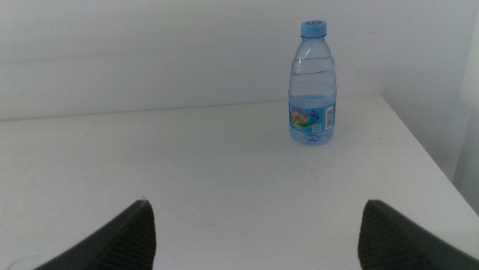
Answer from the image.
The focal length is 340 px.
Q: dist the blue cap at 313,27 to the bottle at 311,93?
1) 2.0 cm
2) 4.1 cm
3) 8.4 cm
A: 3) 8.4 cm
Q: Give me the range from the camera to the blue cap.
1) 154.6 cm
2) 81.1 cm
3) 42.6 cm
4) 22.3 cm
A: 3) 42.6 cm
Q: How broad is the bottle?
1) 6.1 cm
2) 12.5 cm
A: 1) 6.1 cm
Q: How big is the bottle along its longest side?
1) 16.5 cm
2) 9.6 cm
A: 1) 16.5 cm
